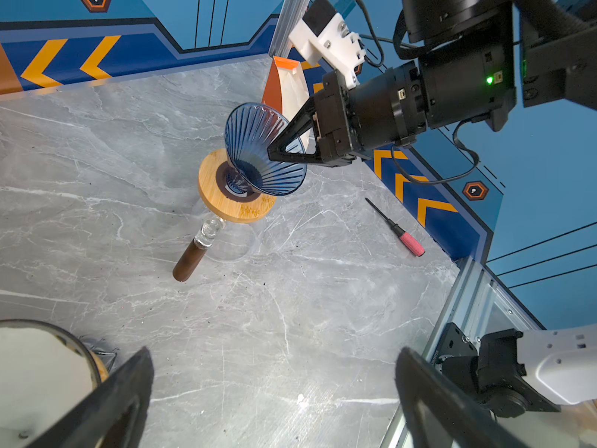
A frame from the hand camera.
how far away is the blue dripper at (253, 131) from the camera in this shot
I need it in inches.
10.6 in
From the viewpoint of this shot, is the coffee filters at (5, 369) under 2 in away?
nope
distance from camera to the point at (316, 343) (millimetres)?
390 mm
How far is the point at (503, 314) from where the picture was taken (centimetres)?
61.9 cm
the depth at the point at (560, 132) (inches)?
18.9 in
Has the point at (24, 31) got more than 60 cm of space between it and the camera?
nope
